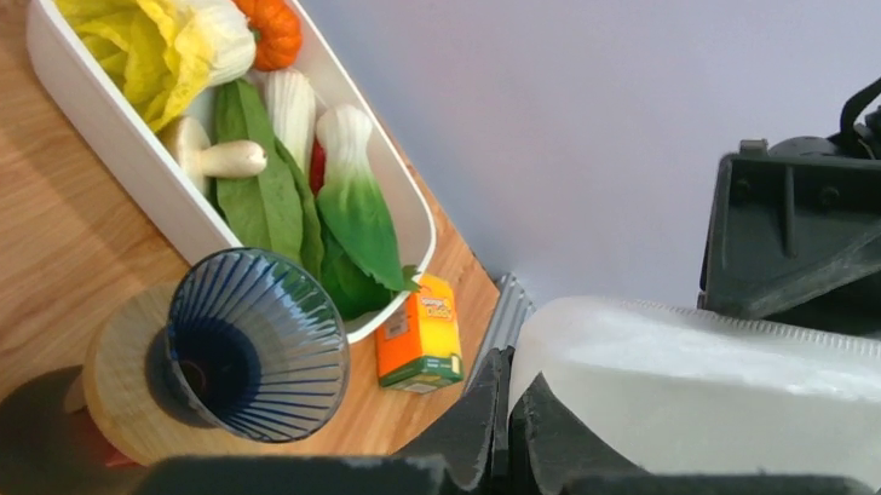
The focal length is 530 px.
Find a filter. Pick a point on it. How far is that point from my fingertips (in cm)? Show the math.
Where the fingertips would meet: at (509, 357), depth ≈ 14.9 cm
Filter: at (257, 341), depth ≈ 29.0 cm
Ahead = object depth - fingertip depth = 29.0 - 14.9 = 14.1 cm
Right of the fingertips ≈ -14.2 cm
Down from the fingertips ≈ 0.8 cm
Distance = √(ahead² + right² + down²) = √(14.1² + (-14.2)² + 0.8²) = 20.0 cm
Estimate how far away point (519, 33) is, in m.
0.734
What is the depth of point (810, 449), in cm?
15.5
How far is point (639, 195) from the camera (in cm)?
83.5
